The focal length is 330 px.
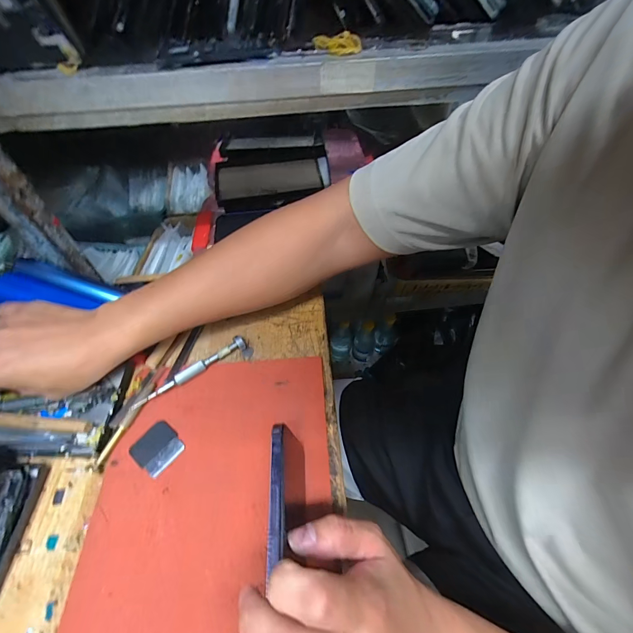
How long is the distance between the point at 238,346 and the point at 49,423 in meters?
0.193

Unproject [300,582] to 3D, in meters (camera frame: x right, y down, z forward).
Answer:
(-0.008, 0.133, 0.168)

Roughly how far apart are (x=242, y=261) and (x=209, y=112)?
0.458ft

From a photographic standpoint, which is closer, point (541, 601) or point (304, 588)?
point (304, 588)

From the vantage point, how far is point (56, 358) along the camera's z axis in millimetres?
293

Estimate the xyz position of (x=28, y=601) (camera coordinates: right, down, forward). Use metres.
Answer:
(-0.218, 0.216, 0.254)

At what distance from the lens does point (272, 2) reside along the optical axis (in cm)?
28.6

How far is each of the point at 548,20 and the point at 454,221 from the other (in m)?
0.233

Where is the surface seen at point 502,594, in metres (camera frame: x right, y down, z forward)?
(0.183, 0.273, 0.329)

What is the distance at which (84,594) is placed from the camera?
25.4 cm

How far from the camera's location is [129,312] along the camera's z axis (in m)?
0.311

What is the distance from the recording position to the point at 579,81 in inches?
7.56

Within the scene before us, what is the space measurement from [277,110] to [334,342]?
0.701m

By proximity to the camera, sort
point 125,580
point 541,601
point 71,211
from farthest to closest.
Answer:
point 71,211
point 541,601
point 125,580

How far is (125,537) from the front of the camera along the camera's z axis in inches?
10.78

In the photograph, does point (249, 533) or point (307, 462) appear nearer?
point (249, 533)

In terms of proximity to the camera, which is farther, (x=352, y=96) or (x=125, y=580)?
(x=352, y=96)

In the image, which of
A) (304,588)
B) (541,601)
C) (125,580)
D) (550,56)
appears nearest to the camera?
(304,588)

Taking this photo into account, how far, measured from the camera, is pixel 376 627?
0.587ft

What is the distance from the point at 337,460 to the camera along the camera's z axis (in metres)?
0.309

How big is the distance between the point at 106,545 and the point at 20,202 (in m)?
0.330

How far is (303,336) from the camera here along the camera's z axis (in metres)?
0.392

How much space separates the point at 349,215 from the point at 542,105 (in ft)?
0.521
